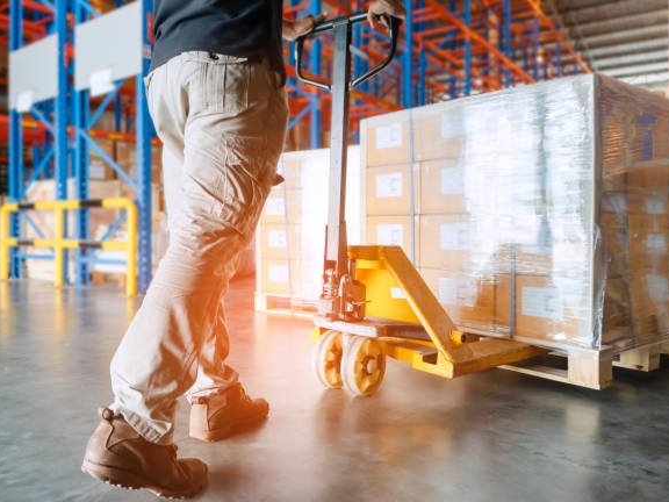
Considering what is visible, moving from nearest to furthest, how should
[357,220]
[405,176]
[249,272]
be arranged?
[405,176] < [357,220] < [249,272]

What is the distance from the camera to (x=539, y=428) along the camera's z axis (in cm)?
192

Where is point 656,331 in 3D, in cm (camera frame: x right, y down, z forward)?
(158, 39, 267)

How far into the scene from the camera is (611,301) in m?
2.38

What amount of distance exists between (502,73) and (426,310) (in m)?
15.4

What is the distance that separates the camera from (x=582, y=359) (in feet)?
7.47

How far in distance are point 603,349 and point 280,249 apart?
2.53 m

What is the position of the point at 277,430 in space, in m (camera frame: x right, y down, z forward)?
(-0.20, 0.62, 1.87)

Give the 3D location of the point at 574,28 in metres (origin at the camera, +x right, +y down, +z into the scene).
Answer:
(7.32, -6.79, 16.67)

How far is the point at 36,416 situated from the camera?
199 cm

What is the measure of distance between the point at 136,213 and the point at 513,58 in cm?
1303

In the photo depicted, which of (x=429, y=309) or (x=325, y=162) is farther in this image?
(x=325, y=162)

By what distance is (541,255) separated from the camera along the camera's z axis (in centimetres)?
239

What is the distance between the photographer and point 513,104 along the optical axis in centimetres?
247

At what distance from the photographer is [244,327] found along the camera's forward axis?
3.82 metres

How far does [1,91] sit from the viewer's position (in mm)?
12789

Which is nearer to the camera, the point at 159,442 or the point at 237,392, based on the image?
the point at 159,442

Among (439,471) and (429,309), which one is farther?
(429,309)

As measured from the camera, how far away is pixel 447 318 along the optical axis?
2.20m

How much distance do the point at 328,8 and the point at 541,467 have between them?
10.6 m

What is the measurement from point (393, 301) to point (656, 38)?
18.0 metres

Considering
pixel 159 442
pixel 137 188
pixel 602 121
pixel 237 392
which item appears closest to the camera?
pixel 159 442

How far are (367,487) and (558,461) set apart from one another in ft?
1.98
